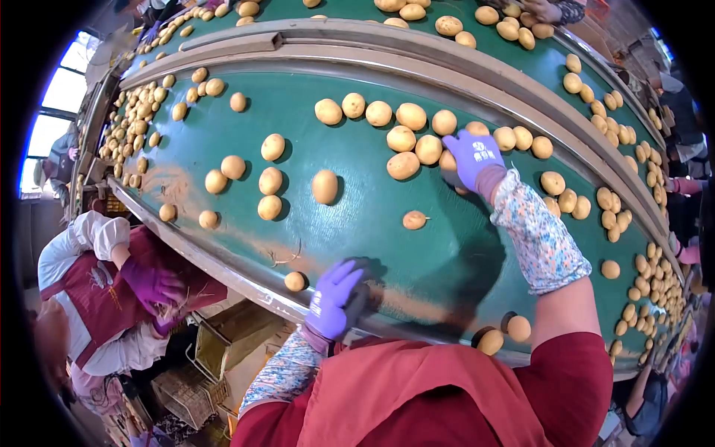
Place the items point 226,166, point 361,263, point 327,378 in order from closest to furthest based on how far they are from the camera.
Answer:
1. point 327,378
2. point 361,263
3. point 226,166

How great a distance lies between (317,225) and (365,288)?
17.1 centimetres

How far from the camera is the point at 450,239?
425mm

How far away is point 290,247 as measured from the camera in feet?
1.524

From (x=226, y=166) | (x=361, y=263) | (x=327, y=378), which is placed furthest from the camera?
(x=226, y=166)

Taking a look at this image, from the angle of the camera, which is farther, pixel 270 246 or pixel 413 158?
pixel 270 246

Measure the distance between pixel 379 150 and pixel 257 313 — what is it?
948 mm

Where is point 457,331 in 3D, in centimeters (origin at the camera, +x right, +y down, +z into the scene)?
(18.7, 20.6, 42.6)

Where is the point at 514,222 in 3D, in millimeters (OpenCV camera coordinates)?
(194, -14, 261)

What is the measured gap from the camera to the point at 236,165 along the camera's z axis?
0.420 m

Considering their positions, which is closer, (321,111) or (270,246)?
(321,111)

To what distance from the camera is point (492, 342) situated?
0.384 m

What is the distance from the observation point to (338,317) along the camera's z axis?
0.332 m

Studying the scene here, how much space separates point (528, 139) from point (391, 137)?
0.940ft

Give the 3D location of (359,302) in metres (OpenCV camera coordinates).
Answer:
(-0.015, 0.110, 0.353)

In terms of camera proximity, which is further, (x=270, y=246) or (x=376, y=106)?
(x=270, y=246)

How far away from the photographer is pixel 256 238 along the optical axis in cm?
47.3

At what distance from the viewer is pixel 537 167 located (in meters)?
0.395

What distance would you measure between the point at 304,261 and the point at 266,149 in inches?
9.78

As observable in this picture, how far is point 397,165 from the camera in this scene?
0.397 metres

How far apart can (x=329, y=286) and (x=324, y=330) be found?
7.1cm

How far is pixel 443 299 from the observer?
0.428m

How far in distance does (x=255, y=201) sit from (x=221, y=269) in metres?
0.173
